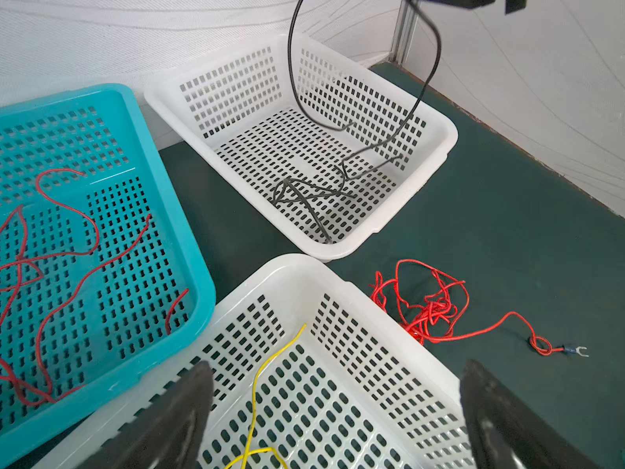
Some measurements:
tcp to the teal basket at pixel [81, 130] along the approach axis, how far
About 30.4 centimetres
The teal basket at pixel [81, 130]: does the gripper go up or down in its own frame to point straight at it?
Up
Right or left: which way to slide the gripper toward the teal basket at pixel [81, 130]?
Left
